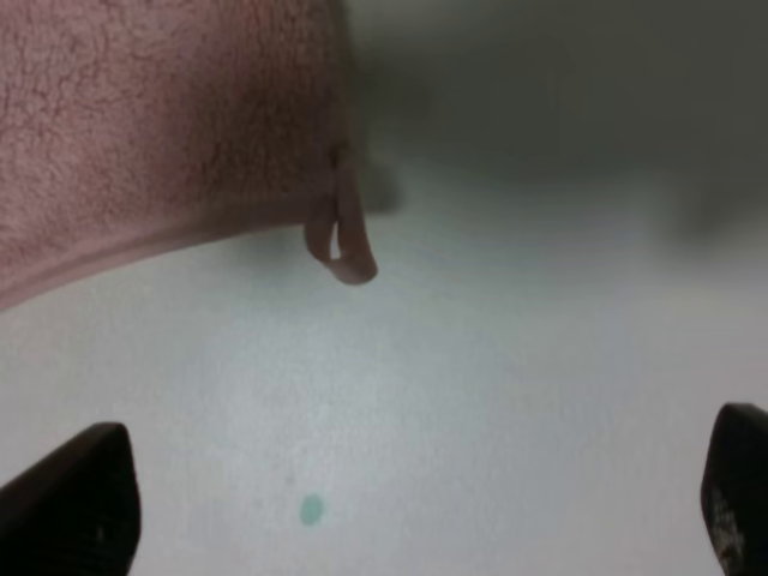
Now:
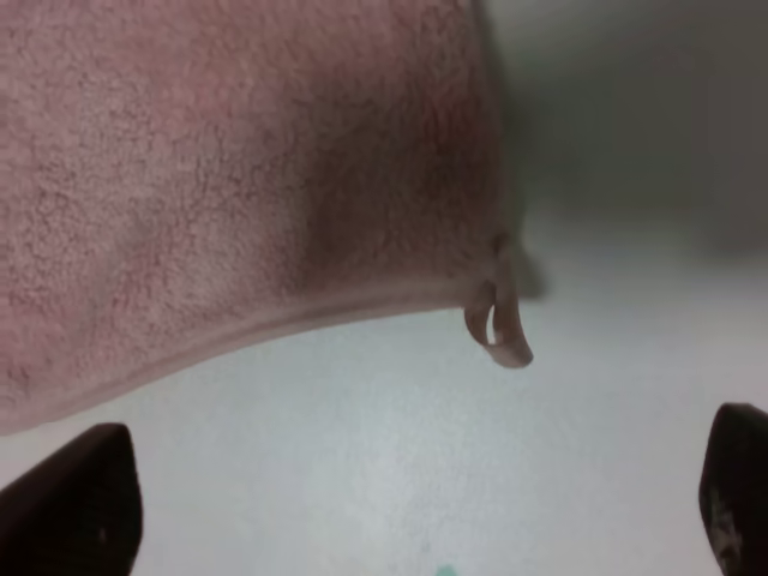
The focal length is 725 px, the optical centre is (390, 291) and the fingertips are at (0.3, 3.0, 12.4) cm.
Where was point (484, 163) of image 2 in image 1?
[312, 64]
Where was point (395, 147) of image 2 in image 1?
[217, 49]
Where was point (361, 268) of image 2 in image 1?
[191, 186]
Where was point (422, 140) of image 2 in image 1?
[244, 41]
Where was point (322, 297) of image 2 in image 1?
[150, 221]
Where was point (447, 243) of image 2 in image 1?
[279, 154]
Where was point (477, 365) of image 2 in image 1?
[324, 284]
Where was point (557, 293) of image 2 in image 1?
[407, 205]
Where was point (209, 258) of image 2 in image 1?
[20, 184]
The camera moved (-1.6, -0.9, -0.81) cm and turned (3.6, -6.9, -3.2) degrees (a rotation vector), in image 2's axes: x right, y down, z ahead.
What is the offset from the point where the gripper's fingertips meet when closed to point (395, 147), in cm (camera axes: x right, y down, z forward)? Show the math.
Match in image 1: (217, 49)
Lens distortion: small
Corrected for the turn = (217, 49) rotated by (-3.6, 6.9, 3.2) degrees = (321, 96)
Shift in x = 321 − 395 = -74 px
Pixels from centre = 321 − 390 = -69 px
Depth = (focal length × move right − pixels from centre × move ahead) ÷ shift = (725 × (-1.6) − (-69) × (-0.81)) ÷ (-74) = (-1160 − 55.89) ÷ (-74) = -1215.89 ÷ (-74) = 16.4 cm
Right of the camera = (x − centre x) × depth ÷ focal length = (395 − 390) × 16.4 ÷ 725 = 0.1 cm
Down from the camera = (y − centre y) × depth ÷ focal length = (147 − 291) × 16.4 ÷ 725 = -3.3 cm
Offset = (right, down, depth) − fingertips = (0.1, -3.3, 16.4) − (0.3, 3.0, 12.4) = (-0.2, -6.3, 4.0) cm
Between the fingers? no
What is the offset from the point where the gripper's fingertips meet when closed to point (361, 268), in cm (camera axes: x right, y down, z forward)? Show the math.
Match in image 1: (191, 186)
Lens distortion: small
Corrected for the turn = (191, 186) rotated by (-3.6, 6.9, 3.2) degrees = (288, 226)
Shift in x = 288 − 361 = -73 px
Pixels from centre = 288 − 390 = -102 px
Depth = (focal length × move right − pixels from centre × move ahead) ÷ shift = (725 × (-1.6) − (-102) × (-0.81)) ÷ (-73) = (-1160 − 82.62) ÷ (-73) = -1242.62 ÷ (-73) = 17.0 cm
Right of the camera = (x − centre x) × depth ÷ focal length = (361 − 390) × 17.0 ÷ 725 = -0.7 cm
Down from the camera = (y − centre y) × depth ÷ focal length = (268 − 291) × 17.0 ÷ 725 = -0.5 cm
Offset = (right, down, depth) − fingertips = (-0.7, -0.5, 17.0) − (0.3, 3.0, 12.4) = (-1.0, -3.5, 4.6) cm
Between the fingers? no
